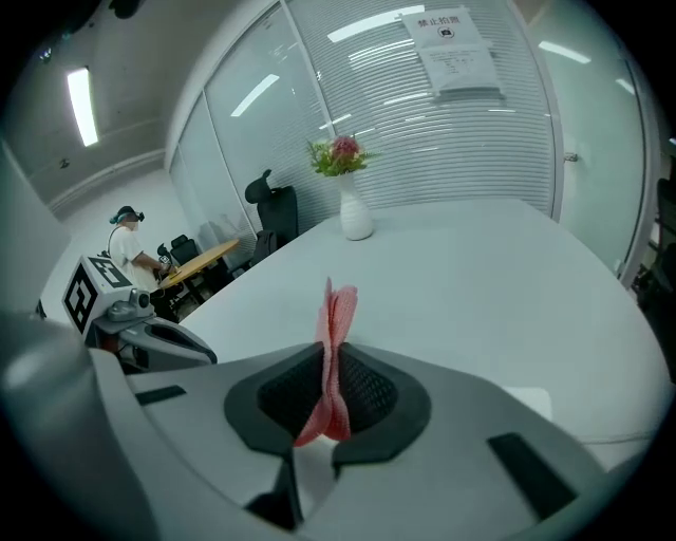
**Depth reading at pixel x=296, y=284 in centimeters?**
37.9 centimeters

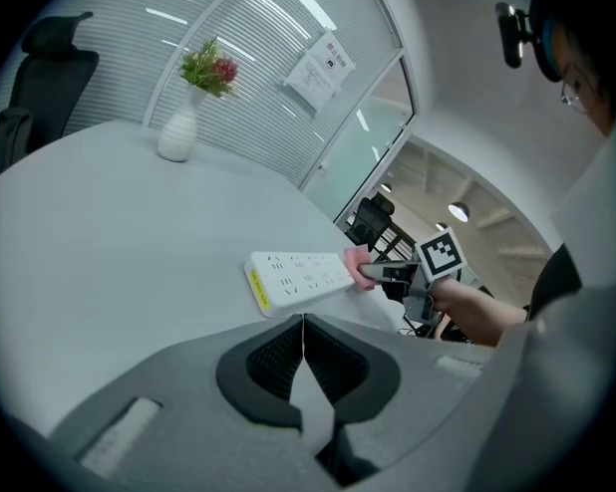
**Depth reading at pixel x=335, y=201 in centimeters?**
204.9 centimeters

